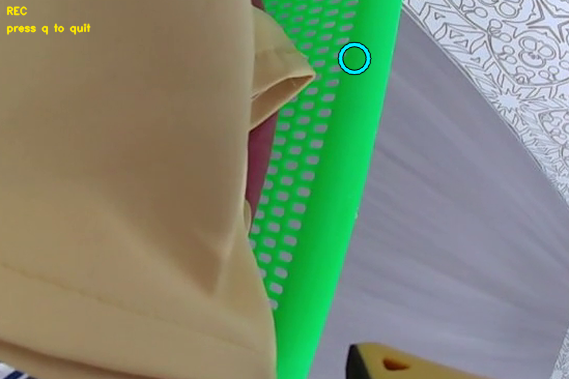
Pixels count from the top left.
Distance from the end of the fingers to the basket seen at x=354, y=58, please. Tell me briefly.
That's about 14.6 centimetres.
